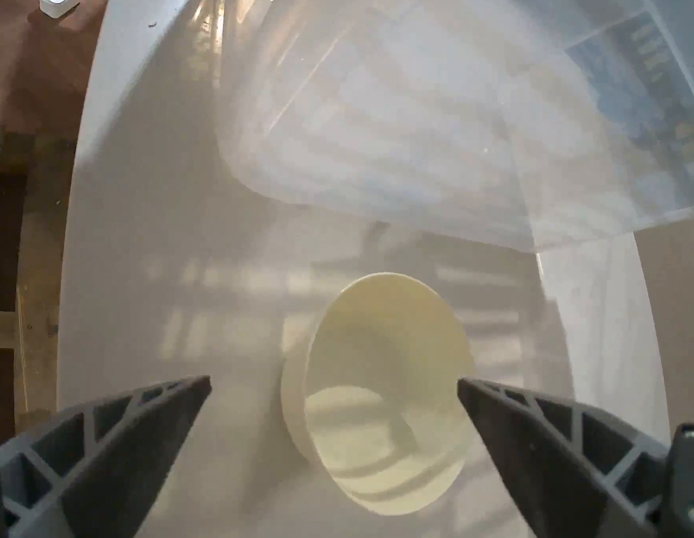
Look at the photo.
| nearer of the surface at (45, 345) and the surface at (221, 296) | the surface at (221, 296) |
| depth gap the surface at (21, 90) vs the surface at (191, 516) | 0.722 m |
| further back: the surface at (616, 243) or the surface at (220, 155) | the surface at (616, 243) |
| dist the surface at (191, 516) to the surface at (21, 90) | 1.240 m |
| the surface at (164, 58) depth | 0.211 m |
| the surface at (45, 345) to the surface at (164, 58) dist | 0.820 m |
